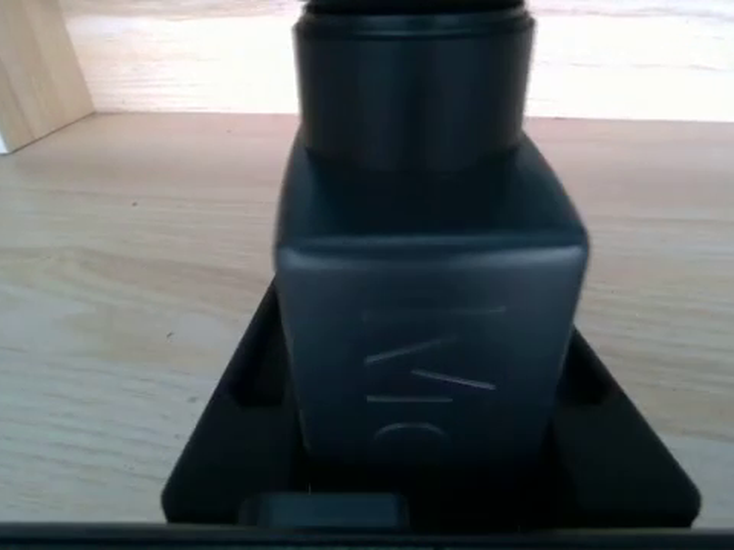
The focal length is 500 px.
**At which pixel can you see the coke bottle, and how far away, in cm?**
Not in view

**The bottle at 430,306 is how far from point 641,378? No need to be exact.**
Around 14 centimetres

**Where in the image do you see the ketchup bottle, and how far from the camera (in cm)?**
Not found

